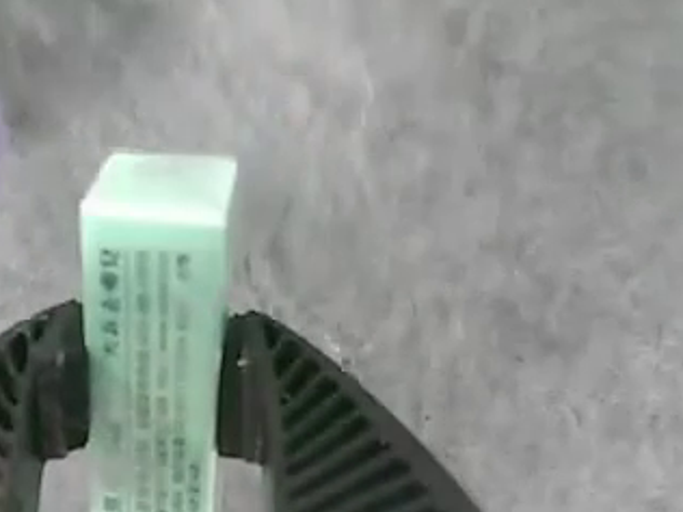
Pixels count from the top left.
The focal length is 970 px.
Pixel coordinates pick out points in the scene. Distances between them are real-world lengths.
Going straight from the spot at 586,277 to the spot at 595,348 covers 20 millimetres.
Seen from the camera, the spot at 55,443 lies at a depth of 113 millimetres.
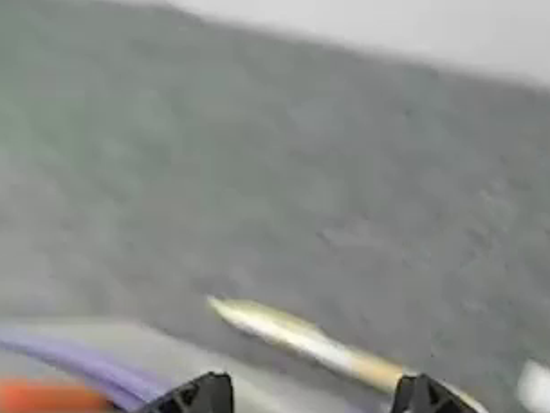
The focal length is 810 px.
Going straight from the spot at 366,58 to the spot at 170,262 covers 185 millimetres.
Seen from the camera, the spot at 170,262 lies at a depth of 423 millimetres.
